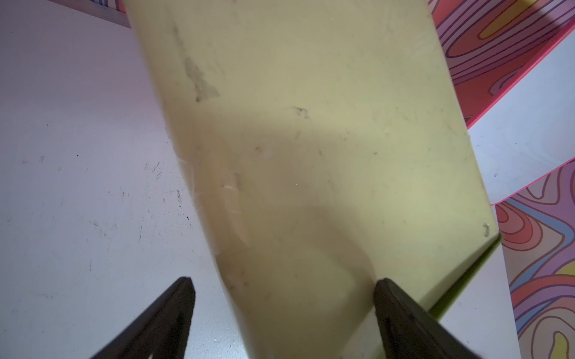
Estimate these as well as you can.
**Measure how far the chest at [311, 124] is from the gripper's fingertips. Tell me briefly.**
About 7.5 centimeters from the chest at [311, 124].

